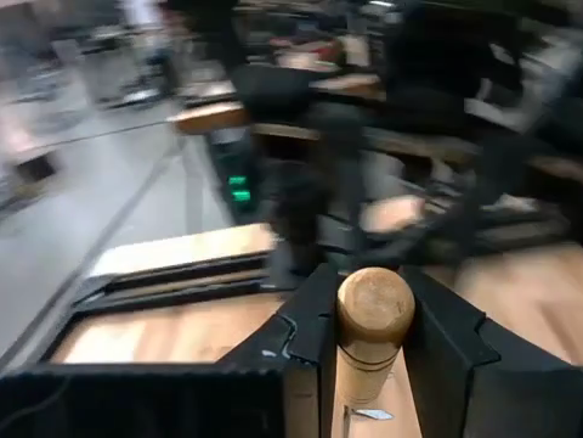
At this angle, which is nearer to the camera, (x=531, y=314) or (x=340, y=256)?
(x=531, y=314)

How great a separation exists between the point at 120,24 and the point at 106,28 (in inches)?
8.12

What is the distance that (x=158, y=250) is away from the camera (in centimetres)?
73.7

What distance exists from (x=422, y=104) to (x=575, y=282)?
40.3cm

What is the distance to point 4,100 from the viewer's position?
4989 mm

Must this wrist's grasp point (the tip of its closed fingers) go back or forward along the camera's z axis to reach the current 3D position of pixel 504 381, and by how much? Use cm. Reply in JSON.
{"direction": "back", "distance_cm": 5.7}

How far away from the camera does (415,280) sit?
0.091m

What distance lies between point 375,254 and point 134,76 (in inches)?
228.92

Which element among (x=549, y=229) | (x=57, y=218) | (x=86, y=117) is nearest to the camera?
(x=549, y=229)

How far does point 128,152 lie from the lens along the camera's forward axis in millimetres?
4600

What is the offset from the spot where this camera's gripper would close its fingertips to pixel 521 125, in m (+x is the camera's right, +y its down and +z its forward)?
(0.087, -0.064, 0.066)

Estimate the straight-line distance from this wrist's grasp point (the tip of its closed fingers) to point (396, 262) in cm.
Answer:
44.3

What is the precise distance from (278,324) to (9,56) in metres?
6.372

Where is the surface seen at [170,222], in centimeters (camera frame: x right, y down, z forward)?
(-84.1, 2.2, 286.2)

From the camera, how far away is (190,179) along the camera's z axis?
348.7 centimetres

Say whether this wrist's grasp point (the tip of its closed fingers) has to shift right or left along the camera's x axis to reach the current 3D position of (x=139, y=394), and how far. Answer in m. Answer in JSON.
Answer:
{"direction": "left", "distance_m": 0.034}

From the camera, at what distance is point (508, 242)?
512 mm

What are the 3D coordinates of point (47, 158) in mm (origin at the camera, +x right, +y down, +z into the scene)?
(-2584, -641, 4444)

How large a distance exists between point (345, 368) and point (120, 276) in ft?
2.129

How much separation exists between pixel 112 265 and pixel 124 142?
4.634m

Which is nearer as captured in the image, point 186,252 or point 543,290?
point 543,290

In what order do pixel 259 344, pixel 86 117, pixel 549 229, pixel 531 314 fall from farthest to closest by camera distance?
pixel 86 117 → pixel 549 229 → pixel 531 314 → pixel 259 344

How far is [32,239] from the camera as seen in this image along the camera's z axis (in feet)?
10.551

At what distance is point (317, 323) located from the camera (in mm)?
72

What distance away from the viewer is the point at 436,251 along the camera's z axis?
0.521m

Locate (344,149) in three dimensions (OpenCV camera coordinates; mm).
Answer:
(26, -33, 188)

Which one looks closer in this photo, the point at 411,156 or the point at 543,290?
the point at 411,156
